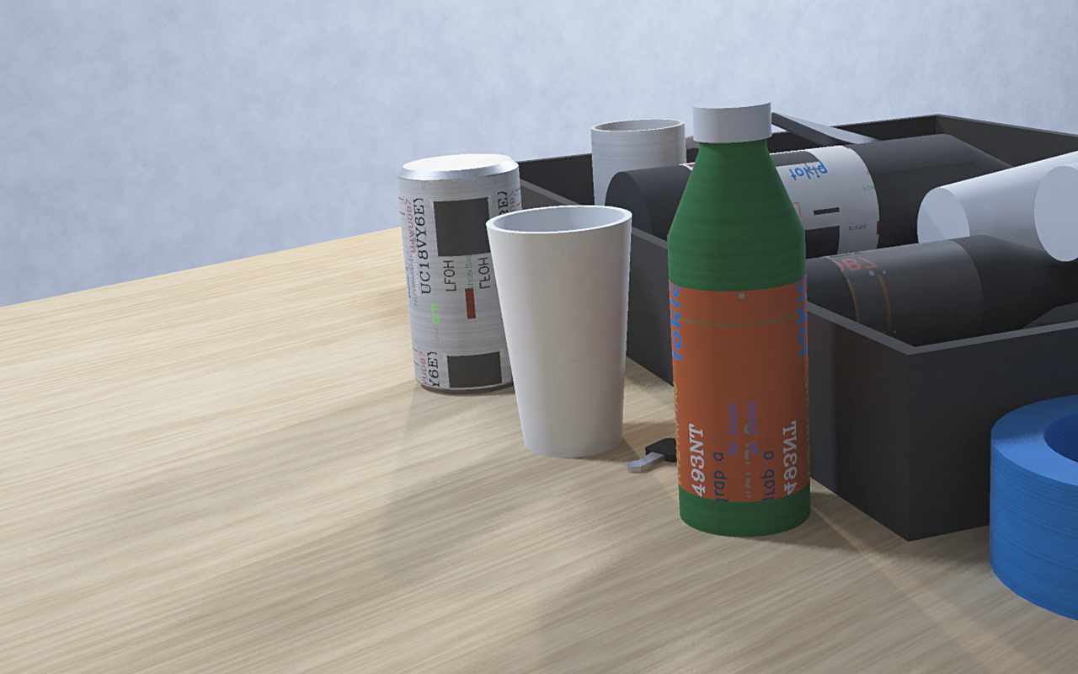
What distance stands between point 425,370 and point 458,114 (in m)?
2.53

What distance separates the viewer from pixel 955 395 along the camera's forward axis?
1.798ft

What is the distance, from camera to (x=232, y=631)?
1.710 ft

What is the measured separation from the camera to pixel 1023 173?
88.7 cm

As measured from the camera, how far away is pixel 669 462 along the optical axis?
66.0 cm

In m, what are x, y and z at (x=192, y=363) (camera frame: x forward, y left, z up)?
(0.883, 0.212, -0.016)

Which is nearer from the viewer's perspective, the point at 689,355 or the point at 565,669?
the point at 565,669

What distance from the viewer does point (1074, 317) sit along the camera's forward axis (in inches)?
33.01

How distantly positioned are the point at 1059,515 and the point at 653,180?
454mm

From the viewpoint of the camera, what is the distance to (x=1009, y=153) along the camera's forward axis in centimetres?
110.7

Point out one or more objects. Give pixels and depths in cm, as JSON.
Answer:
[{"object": "can", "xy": [456, 269], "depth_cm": 76.0}, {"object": "bottle", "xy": [739, 332], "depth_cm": 55.0}]

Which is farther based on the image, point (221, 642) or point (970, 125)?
point (970, 125)

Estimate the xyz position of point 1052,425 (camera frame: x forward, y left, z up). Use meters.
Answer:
(0.535, -0.190, -0.033)

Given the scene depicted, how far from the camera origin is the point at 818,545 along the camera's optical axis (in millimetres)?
559

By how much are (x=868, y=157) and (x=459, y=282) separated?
0.32 m

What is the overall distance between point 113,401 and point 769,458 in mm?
415

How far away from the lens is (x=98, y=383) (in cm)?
85.3

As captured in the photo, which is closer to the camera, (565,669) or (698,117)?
(565,669)
